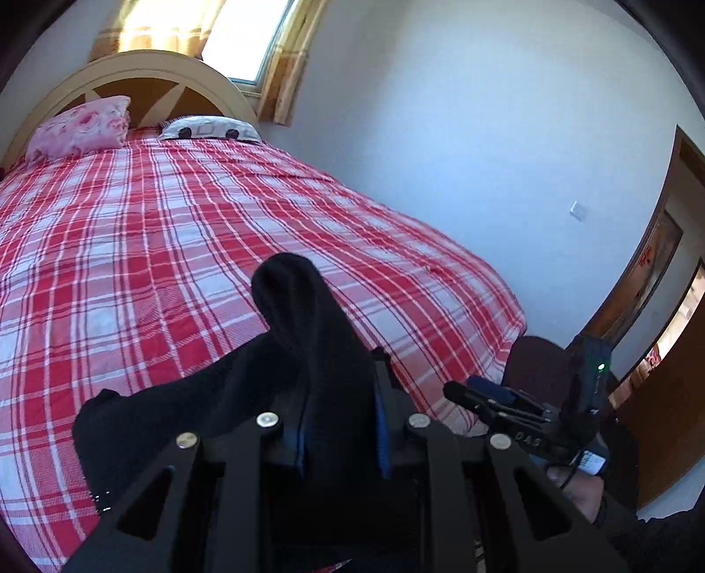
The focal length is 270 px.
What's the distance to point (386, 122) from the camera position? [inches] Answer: 65.0 inches
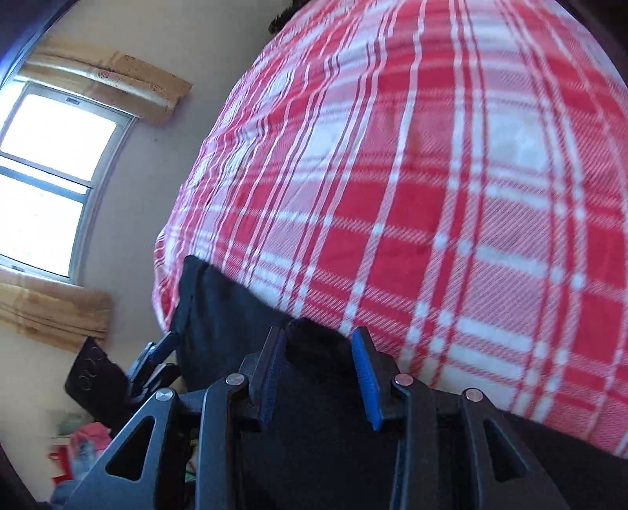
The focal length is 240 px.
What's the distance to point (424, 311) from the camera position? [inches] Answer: 4.4 inches
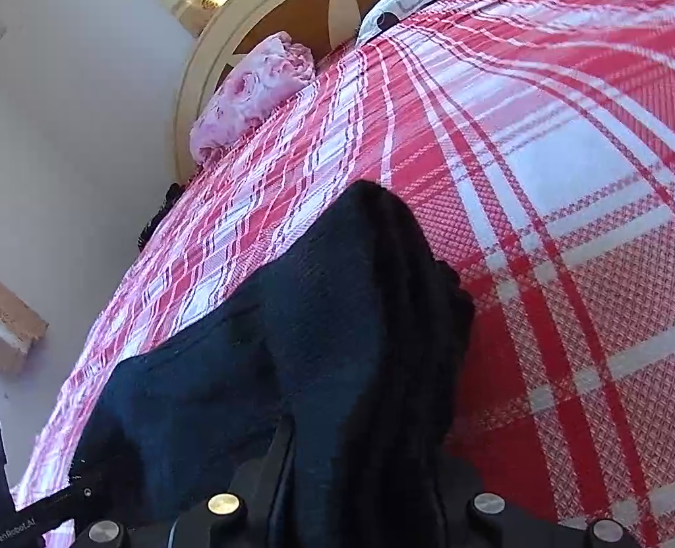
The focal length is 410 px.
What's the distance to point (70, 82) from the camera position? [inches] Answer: 67.4 inches
